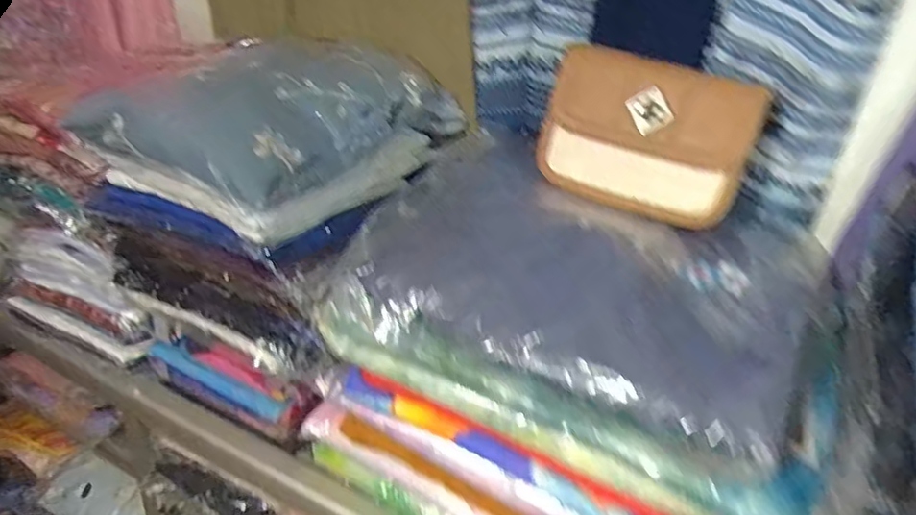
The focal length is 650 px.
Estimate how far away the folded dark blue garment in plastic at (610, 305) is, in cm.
59.6
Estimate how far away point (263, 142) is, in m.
0.64
